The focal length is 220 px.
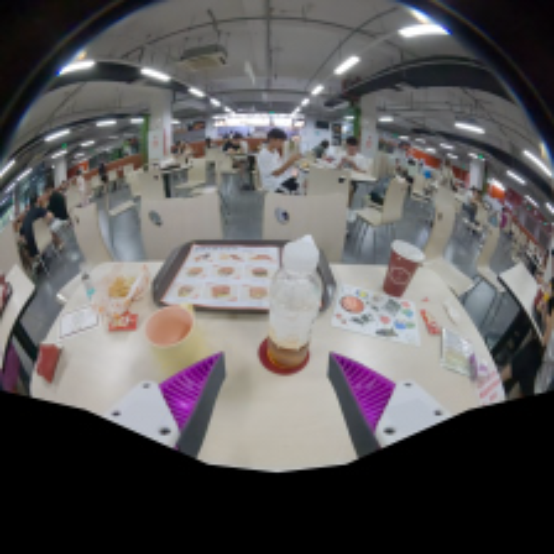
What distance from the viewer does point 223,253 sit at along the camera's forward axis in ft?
2.015

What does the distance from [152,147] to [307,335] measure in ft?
24.887

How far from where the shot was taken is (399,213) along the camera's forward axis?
71.90 inches

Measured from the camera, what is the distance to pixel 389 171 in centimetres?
517.0

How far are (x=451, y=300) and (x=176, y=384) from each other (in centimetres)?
69.3

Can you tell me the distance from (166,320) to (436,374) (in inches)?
20.20

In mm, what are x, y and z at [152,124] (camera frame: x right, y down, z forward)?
(-4042, -4885, 4692)

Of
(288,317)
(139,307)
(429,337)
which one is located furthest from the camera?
(139,307)

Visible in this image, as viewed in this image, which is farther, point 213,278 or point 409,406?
point 213,278

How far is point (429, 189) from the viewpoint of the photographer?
3974mm

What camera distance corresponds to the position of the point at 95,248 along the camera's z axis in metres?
0.943

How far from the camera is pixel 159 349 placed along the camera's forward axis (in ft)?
0.840

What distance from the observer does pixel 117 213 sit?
79.72 inches

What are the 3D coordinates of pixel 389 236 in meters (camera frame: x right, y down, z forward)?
(1.638, -0.585, 2.823)

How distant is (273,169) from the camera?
233.5 centimetres

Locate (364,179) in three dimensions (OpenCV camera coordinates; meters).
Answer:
(0.935, -1.037, 2.013)

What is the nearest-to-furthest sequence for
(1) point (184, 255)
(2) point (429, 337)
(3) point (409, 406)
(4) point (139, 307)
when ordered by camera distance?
1. (3) point (409, 406)
2. (2) point (429, 337)
3. (4) point (139, 307)
4. (1) point (184, 255)

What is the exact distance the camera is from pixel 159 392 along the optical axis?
84 millimetres

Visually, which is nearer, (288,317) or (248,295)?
(288,317)

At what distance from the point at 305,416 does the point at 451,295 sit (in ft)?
1.869

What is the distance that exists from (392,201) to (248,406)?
1973 millimetres

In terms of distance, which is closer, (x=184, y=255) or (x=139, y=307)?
(x=139, y=307)

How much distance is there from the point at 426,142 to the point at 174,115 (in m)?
8.842
